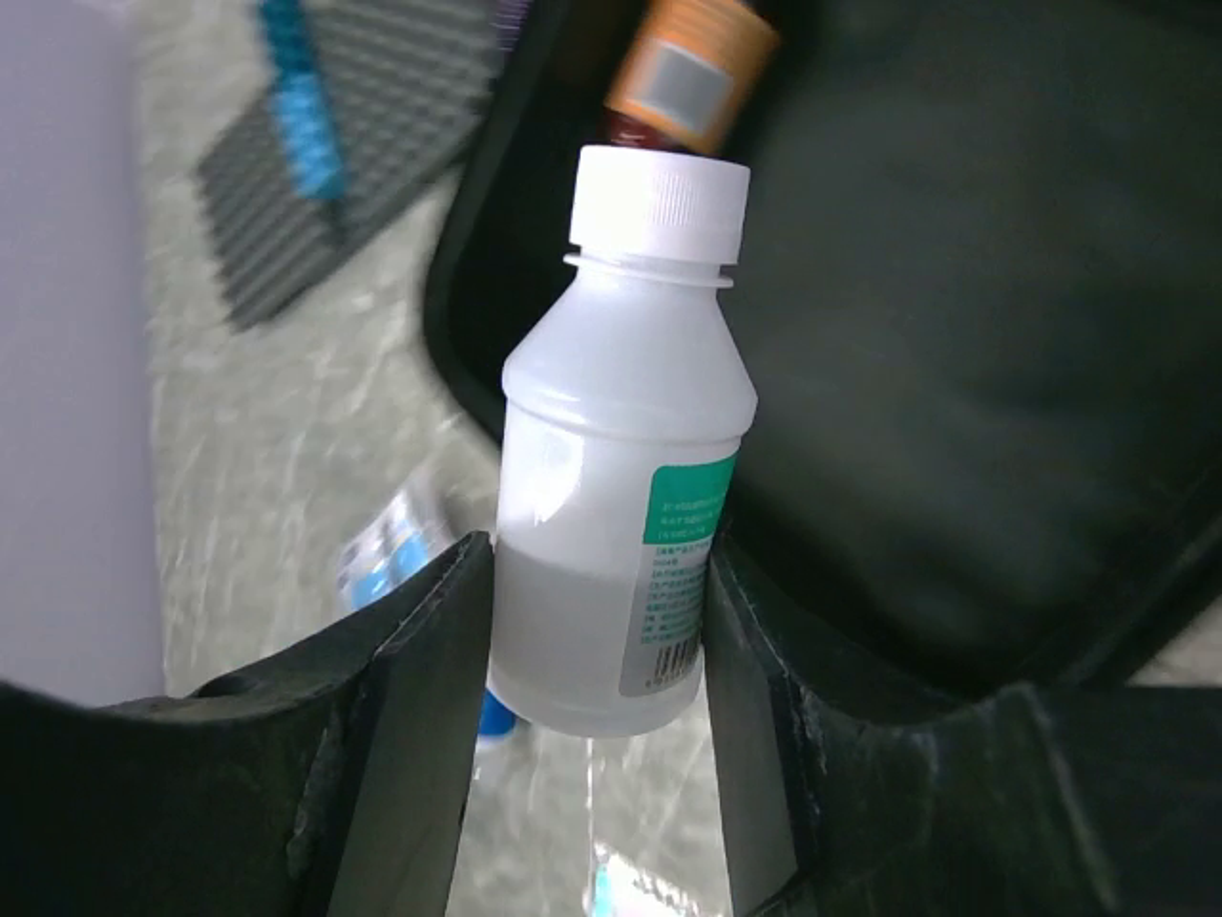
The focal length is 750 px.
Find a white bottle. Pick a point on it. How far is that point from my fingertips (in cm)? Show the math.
Where the fingertips would meet: at (599, 546), depth ≈ 14.9 cm
White bottle: at (621, 516), depth ≈ 12.1 cm
Forward = object depth − fingertip depth = 12.1 − 14.9 = -2.8 cm
Right of the fingertips ≈ 0.5 cm
Down from the fingertips ≈ -0.8 cm
Straight-line distance = √(forward² + right² + down²) = √((-2.8)² + 0.5² + (-0.8)²) = 3.0 cm
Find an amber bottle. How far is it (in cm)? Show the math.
Position in the image: (678, 65)
Opposite edges: (631, 49), (741, 102)
Span in the image = √((741 − 631)² + (102 − 49)²) = 122 px
True span ≈ 4.5 cm
Distance = focal length × true span / span in the image = 750 × 4.5 / 122 = 27.7 cm
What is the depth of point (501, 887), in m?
0.425
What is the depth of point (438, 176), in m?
0.408
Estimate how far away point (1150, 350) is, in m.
0.221
